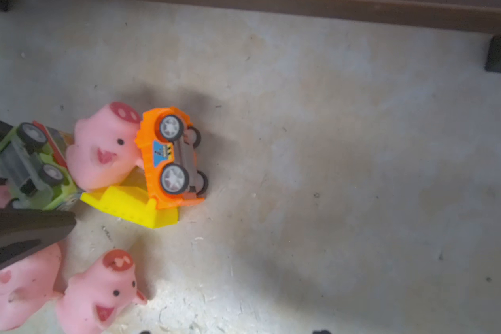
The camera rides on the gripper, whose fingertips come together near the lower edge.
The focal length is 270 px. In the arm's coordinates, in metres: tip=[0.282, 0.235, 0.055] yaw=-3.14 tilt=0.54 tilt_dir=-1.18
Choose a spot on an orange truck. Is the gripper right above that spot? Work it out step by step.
Orange truck: pixel (174, 155)
Where the gripper would land: (264, 288)
Error right in the picture ≈ -0.036 m
Error up in the picture ≈ 0.061 m
Picture right, in the arm's axes = (cos(yaw), sin(yaw)) = (cos(-3.14), sin(-3.14)) = (-1.000, -0.002)
Picture up, in the arm's axes = (-sin(yaw), cos(yaw)) = (0.002, -1.000)
Move = error right · picture right + error up · picture up = -0.036 · (-1.000, -0.002) + 0.061 · (0.002, -1.000) = (0.036, -0.061) m
Target = tip + move = (0.282, 0.235) + (0.036, -0.061) = (0.318, 0.174) m
Distance to move = √(0.036² + (-0.061)²) = 0.071 m
Lined up (within 0.02 m)? 0.071 ≥ 0.02, so no
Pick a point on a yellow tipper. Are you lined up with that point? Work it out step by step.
Yellow tipper: pixel (132, 207)
Where the gripper would land: (264, 288)
Error right in the picture ≈ -0.059 m
Error up in the picture ≈ 0.039 m
Picture right, in the arm's axes = (cos(yaw), sin(yaw)) = (cos(-3.14), sin(-3.14)) = (-1.000, -0.002)
Picture up, in the arm's axes = (-sin(yaw), cos(yaw)) = (0.002, -1.000)
Move = error right · picture right + error up · picture up = -0.059 · (-1.000, -0.002) + 0.039 · (0.002, -1.000) = (0.059, -0.039) m
Target = tip + move = (0.282, 0.235) + (0.059, -0.039) = (0.341, 0.196) m
Distance to move = √(0.059² + (-0.039)²) = 0.071 m
Lined up (within 0.02 m)? 0.071 ≥ 0.02, so no
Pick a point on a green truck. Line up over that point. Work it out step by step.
Green truck: pixel (29, 166)
Where the gripper would land: (264, 288)
Error right in the picture ≈ -0.109 m
Error up in the picture ≈ 0.057 m
Picture right, in the arm's axes = (cos(yaw), sin(yaw)) = (cos(-3.14), sin(-3.14)) = (-1.000, -0.002)
Picture up, in the arm's axes = (-sin(yaw), cos(yaw)) = (0.002, -1.000)
Move = error right · picture right + error up · picture up = -0.109 · (-1.000, -0.002) + 0.057 · (0.002, -1.000) = (0.109, -0.057) m
Target = tip + move = (0.282, 0.235) + (0.109, -0.057) = (0.391, 0.178) m
Distance to move = √(0.109² + (-0.057)²) = 0.123 m
Lined up to begin with (within 0.02 m)? 0.123 ≥ 0.02, so no
